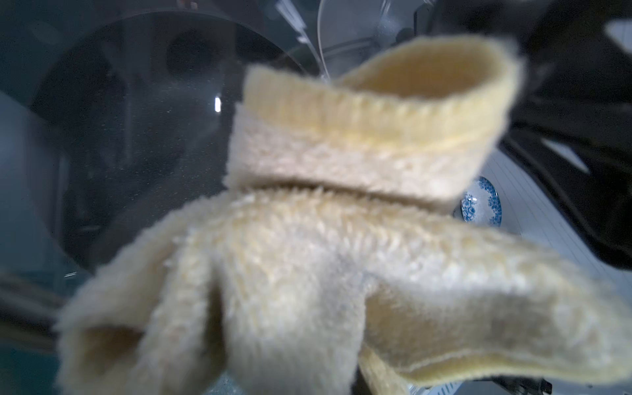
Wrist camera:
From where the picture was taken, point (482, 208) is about 18.4 inches away.
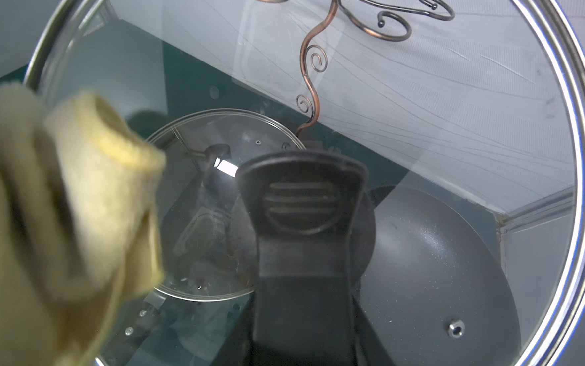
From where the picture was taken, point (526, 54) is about 12.9 inches away.
